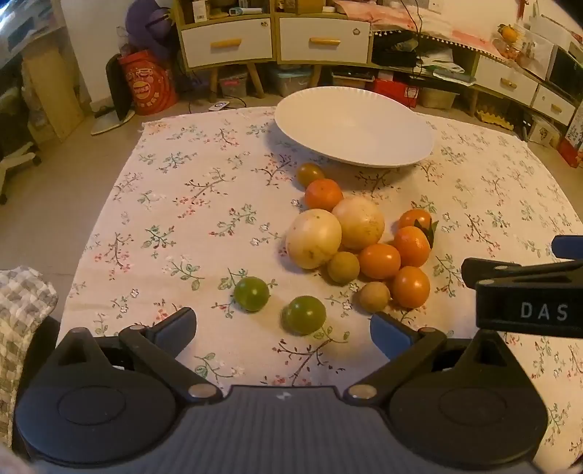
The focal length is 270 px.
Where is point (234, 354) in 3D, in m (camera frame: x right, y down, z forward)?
(-0.037, 0.081, 0.197)

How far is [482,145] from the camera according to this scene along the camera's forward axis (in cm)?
35.6

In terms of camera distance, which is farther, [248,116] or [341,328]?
[248,116]

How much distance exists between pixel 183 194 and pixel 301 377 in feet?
0.76

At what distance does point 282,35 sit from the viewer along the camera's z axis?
2.680 ft

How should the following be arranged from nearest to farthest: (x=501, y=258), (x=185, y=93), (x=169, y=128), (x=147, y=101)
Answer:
1. (x=501, y=258)
2. (x=169, y=128)
3. (x=147, y=101)
4. (x=185, y=93)

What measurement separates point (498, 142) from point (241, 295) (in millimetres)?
540

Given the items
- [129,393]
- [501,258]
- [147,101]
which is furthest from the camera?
[147,101]

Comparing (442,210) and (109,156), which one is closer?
(442,210)

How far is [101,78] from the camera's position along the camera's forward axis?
3.549 feet

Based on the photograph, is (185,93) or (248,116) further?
(185,93)

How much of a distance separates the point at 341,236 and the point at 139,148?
337 millimetres

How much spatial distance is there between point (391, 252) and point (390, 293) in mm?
35

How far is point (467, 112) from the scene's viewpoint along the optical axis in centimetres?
106.3

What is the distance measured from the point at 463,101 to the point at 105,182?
177.5 cm

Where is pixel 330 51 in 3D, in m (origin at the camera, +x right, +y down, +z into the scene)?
(0.191, -0.801, 0.869)

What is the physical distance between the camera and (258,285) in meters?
0.21

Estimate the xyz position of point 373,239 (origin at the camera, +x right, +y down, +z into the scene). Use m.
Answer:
(0.079, -0.009, 0.229)

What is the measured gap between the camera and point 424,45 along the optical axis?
807 millimetres

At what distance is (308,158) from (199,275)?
0.20 meters

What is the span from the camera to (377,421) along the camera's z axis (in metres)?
0.05

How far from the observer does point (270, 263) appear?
24.3cm

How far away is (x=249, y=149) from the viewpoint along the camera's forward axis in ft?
1.11
